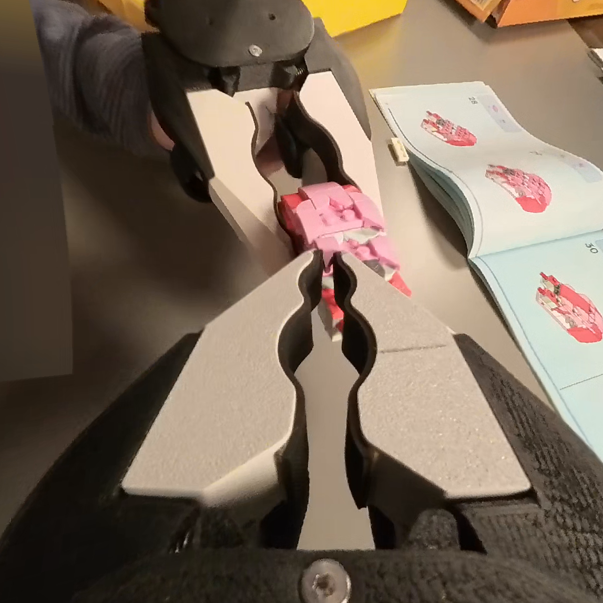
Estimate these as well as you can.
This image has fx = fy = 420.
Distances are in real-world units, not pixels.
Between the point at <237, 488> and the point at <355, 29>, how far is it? 18.7 in.
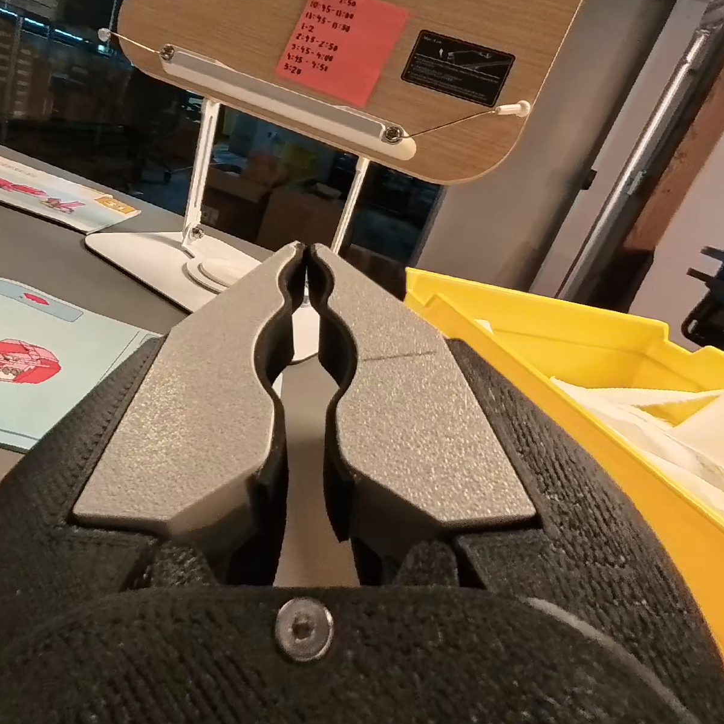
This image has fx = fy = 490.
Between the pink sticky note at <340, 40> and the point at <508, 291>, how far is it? 8.9 in.
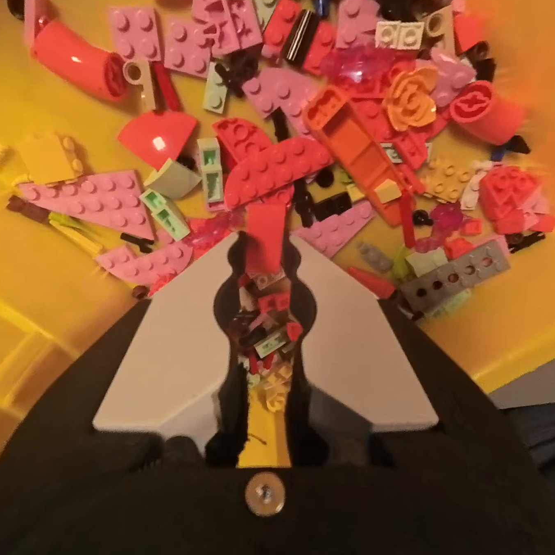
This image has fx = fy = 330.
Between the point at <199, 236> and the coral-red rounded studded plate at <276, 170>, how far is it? 1.8 in.
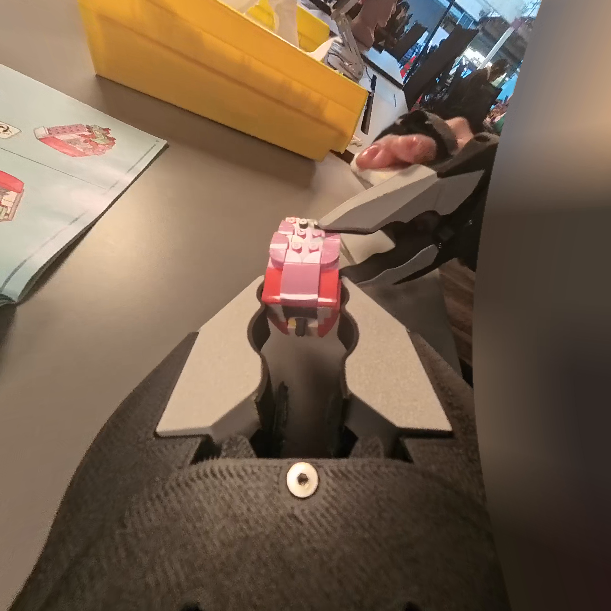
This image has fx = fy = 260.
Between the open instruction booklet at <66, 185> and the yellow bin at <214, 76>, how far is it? 7.7 in.
